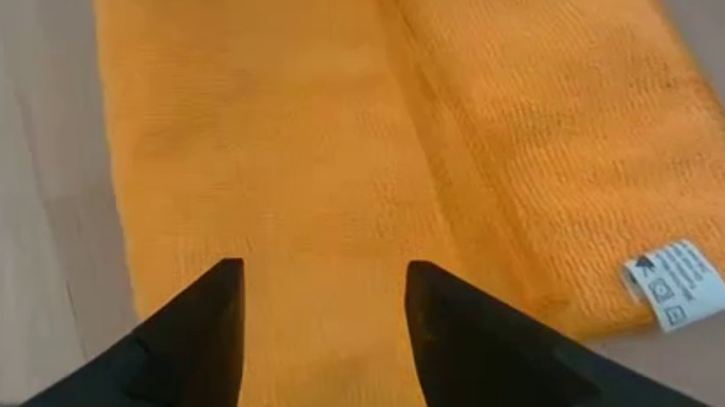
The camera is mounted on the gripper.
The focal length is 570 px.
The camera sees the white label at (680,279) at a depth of 178 mm.
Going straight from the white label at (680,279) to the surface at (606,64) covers 77 mm.
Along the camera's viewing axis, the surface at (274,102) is 191 mm out.
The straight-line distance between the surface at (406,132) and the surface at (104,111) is 111 mm.
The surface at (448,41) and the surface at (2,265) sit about 174 mm from each other.
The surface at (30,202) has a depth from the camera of 189 mm.
